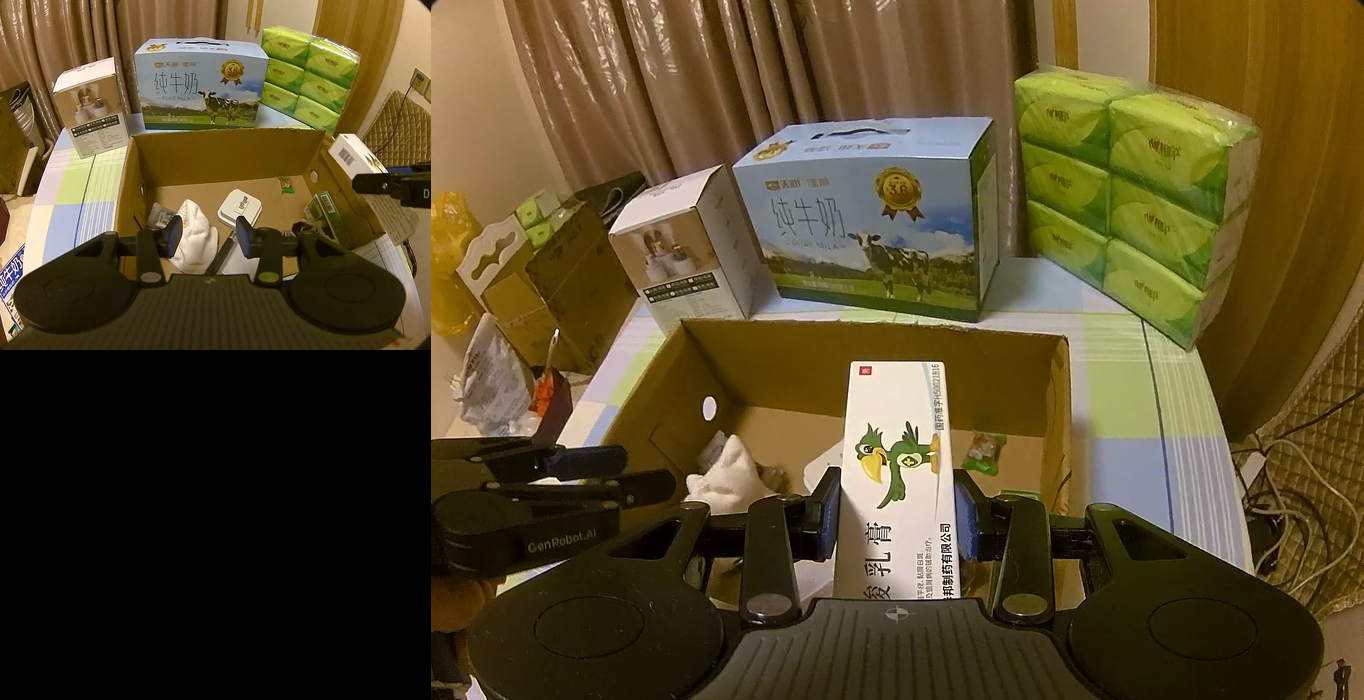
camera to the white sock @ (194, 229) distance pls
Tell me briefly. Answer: Looks like 25.3 cm.
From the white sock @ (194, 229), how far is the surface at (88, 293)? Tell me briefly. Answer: About 21.1 cm, straight-line.
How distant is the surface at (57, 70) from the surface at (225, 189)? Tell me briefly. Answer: Approximately 137.7 cm.
